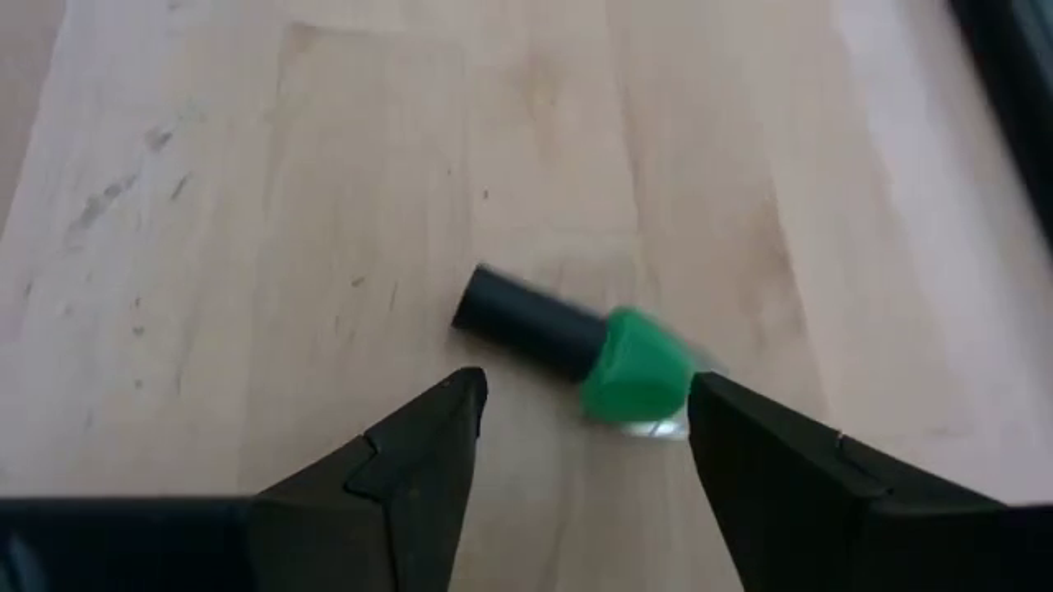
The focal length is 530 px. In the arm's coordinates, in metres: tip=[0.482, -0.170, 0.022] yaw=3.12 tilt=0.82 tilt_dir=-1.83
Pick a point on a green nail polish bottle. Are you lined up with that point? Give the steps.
Green nail polish bottle: pixel (634, 369)
Spot straight below the gripper: (557, 407)
Error right in the image ~ 0.014 m
Error up in the image ~ 0.006 m
Image right, in the arm's axes = (cos(yaw), sin(yaw)) = (cos(3.12), sin(3.12)) = (-1.000, 0.022)
Image up, in the arm's axes = (-sin(yaw), cos(yaw)) = (-0.022, -1.000)
Move = error right * image right + error up * image up = 0.014 * (-1.000, 0.022) + 0.006 * (-0.022, -1.000) = (-0.014, -0.006) m
New position = tip + move = (0.482, -0.170) + (-0.014, -0.006) = (0.468, -0.176) m
Distance to move = sqrt((-0.014)**2 + (-0.006)**2) = 0.015 m
Lined up (within 0.02 m)? 0.015 < 0.02, so yes
